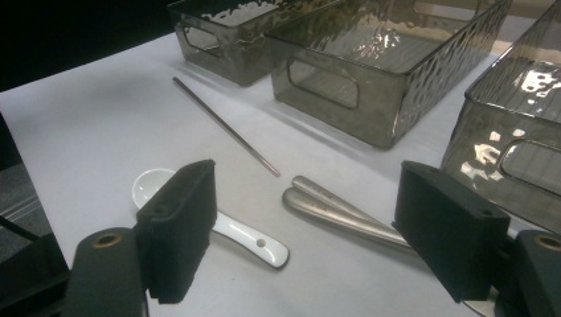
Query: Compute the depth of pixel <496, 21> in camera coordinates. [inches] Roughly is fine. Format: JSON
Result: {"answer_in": 13}
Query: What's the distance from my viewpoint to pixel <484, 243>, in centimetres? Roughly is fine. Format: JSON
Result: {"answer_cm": 7}
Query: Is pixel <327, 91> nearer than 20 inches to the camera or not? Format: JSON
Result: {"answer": true}
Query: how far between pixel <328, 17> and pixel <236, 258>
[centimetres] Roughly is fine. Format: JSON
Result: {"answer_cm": 30}
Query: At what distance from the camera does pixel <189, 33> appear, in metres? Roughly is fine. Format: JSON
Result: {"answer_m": 0.38}
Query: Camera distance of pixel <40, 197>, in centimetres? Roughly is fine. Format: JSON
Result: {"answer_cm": 26}
